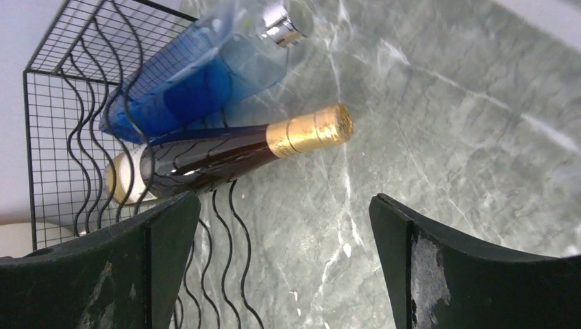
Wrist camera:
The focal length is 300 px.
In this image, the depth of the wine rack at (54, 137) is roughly 0.45 m.
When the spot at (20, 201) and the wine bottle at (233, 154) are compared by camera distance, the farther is the spot at (20, 201).
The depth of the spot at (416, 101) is 0.21 m.
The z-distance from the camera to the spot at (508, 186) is 0.18 m.
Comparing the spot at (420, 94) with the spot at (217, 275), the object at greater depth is the spot at (217, 275).
